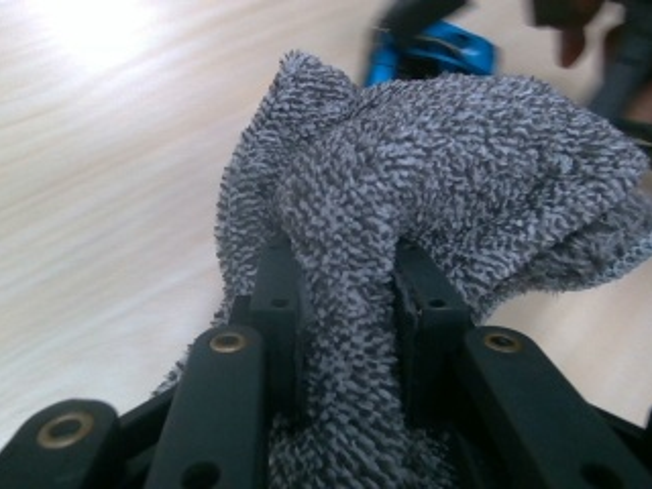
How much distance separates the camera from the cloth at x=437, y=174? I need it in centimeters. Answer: 9.1 cm.
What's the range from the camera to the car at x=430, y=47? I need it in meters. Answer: 0.222 m.
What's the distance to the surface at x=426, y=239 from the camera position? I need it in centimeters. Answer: 9.5 cm.
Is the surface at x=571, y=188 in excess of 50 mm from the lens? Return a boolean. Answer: True
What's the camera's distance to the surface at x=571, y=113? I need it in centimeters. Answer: 9.7 cm.
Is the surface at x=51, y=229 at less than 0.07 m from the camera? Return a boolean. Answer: False
